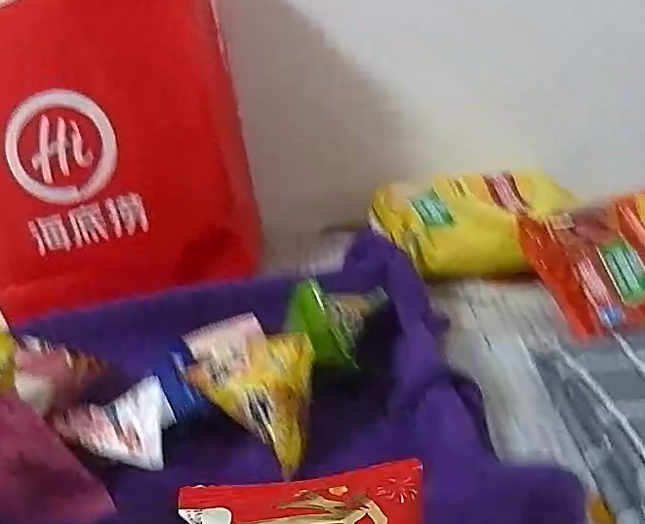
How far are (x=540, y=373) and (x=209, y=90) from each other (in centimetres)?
27.8

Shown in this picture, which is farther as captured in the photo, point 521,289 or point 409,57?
point 409,57

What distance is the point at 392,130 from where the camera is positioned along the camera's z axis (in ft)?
1.749

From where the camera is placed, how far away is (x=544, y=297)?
1.384ft

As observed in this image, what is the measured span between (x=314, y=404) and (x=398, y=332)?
70mm

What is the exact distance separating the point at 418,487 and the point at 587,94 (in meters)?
0.503

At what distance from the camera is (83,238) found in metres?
0.435

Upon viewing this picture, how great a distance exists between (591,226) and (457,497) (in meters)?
0.236

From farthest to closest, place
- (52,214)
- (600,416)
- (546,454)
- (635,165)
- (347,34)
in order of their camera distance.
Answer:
(635,165), (347,34), (52,214), (546,454), (600,416)

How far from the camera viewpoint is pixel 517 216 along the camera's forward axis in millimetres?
434

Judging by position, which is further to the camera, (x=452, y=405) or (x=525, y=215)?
(x=525, y=215)

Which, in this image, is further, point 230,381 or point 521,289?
point 521,289

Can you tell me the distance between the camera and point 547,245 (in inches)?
15.52

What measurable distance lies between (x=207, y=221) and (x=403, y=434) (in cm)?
22.4

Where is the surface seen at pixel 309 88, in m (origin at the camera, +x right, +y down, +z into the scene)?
(-0.012, -0.154, 0.514)

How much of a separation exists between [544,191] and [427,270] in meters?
0.131

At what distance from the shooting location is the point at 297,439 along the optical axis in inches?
11.07

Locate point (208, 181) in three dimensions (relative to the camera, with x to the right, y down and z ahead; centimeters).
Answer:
(-8.0, -5.9, 42.4)

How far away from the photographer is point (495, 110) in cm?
52.6

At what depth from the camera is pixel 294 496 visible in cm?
11.7

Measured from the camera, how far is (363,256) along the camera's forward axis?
42.9 cm

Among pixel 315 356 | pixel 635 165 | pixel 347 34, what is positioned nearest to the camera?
pixel 315 356

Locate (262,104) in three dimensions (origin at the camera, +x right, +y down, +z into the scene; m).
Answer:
(-0.052, -0.141, 0.519)
